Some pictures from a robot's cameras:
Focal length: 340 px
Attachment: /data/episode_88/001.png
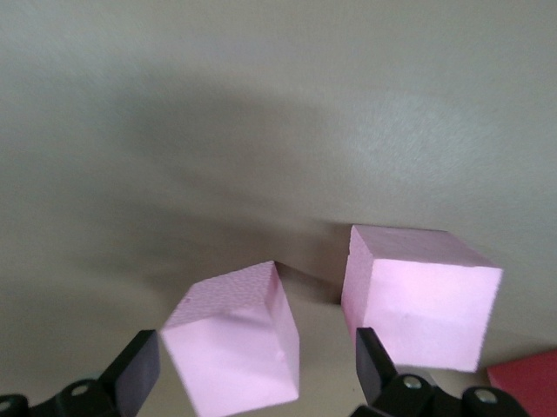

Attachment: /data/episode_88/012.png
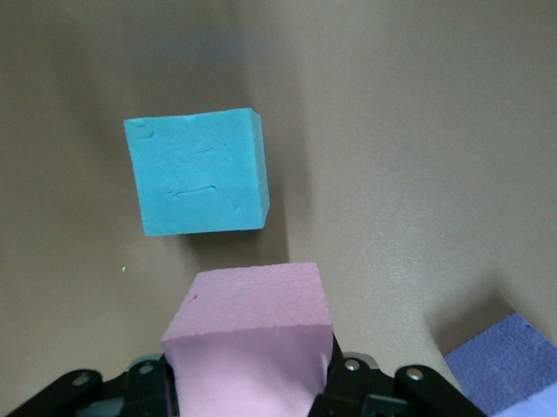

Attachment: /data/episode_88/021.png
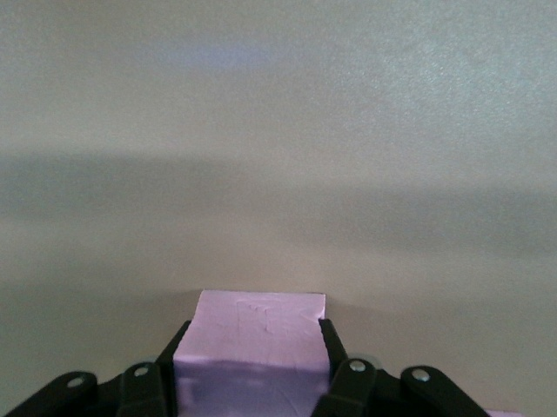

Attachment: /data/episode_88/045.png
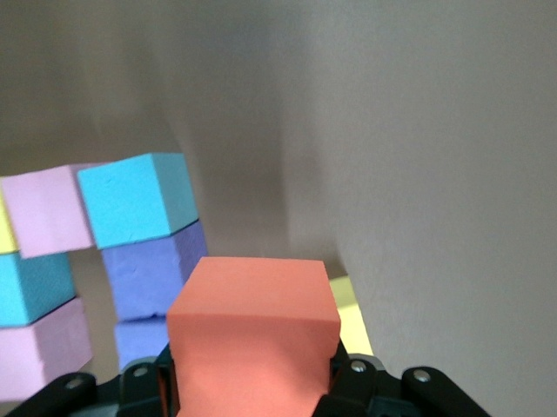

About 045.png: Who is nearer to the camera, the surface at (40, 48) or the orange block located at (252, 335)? The orange block located at (252, 335)
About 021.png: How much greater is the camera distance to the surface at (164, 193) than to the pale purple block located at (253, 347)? ~1.5 inches
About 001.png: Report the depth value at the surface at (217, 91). ~7.9 inches
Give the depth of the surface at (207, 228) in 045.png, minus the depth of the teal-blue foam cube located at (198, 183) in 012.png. 5.3 inches
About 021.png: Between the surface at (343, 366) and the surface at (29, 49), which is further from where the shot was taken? The surface at (29, 49)
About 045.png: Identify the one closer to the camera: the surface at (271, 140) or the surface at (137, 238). The surface at (137, 238)
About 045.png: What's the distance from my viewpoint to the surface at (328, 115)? ~10.8 inches
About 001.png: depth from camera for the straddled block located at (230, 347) ~6.6 inches
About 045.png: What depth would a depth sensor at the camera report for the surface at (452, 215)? ~10.9 inches
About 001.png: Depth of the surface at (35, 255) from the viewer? ~9.2 inches
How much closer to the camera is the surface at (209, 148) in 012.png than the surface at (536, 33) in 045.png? 3.5 inches
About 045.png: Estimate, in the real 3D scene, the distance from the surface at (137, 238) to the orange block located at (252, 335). ~6.2 inches
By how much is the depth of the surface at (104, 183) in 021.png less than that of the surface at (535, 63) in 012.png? 1.3 inches
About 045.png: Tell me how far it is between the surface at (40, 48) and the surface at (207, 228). ~8.4 inches
